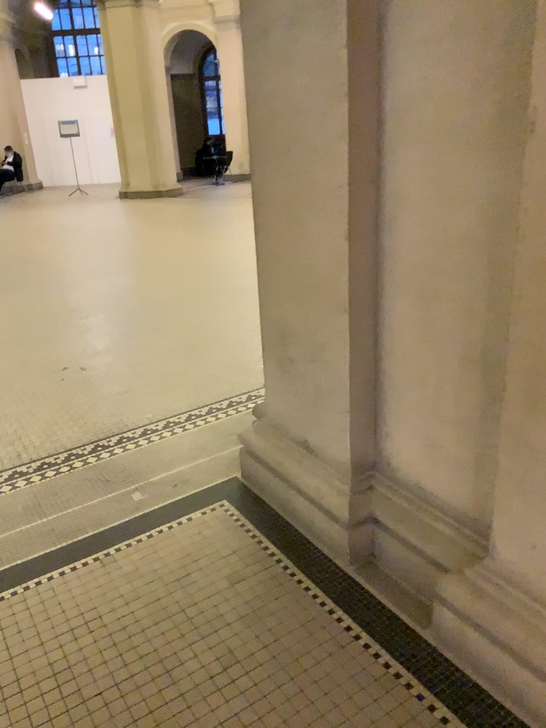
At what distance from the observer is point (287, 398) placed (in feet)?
7.45

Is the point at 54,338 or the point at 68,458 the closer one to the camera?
the point at 68,458

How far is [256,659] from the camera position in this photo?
167cm

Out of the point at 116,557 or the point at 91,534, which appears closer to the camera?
the point at 116,557

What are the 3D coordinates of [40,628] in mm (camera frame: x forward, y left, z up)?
(1812, 698, -820)

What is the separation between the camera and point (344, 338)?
188 centimetres

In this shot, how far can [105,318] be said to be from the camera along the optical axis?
4.84 m

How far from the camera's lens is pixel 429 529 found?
5.95 ft

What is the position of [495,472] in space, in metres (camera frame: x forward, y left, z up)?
(1.52, -0.56, -0.29)

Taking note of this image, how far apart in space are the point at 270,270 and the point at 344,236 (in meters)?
0.43

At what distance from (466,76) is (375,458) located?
119cm

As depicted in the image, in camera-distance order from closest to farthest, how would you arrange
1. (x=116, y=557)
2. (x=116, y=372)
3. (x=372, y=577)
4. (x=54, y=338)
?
(x=372, y=577) → (x=116, y=557) → (x=116, y=372) → (x=54, y=338)

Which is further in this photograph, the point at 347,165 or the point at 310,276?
the point at 310,276

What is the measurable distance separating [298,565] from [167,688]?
0.58m

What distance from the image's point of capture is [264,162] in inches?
78.8

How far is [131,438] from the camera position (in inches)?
116

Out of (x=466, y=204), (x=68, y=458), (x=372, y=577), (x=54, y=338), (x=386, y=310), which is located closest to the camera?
(x=466, y=204)

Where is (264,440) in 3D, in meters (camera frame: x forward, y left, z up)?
(2.39, 0.03, -0.34)

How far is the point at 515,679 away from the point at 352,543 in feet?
2.16

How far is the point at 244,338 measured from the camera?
4.22 m

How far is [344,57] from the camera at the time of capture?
1585 mm

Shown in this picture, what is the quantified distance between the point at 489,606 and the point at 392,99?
134 centimetres

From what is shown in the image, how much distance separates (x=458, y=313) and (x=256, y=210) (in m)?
0.85
